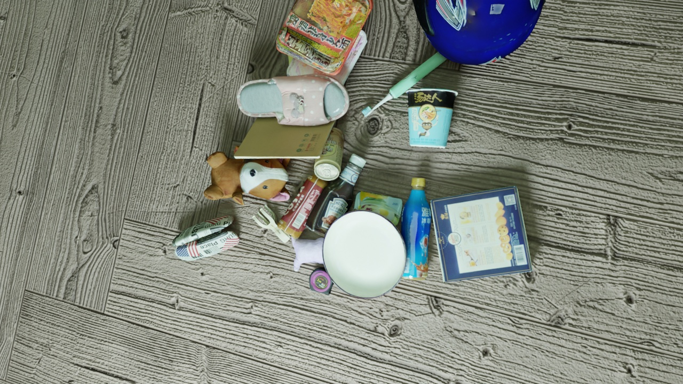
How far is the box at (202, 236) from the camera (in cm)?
117.9
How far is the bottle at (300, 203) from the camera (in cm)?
111.6
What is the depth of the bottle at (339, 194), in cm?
109.8
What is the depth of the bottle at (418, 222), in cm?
106.3
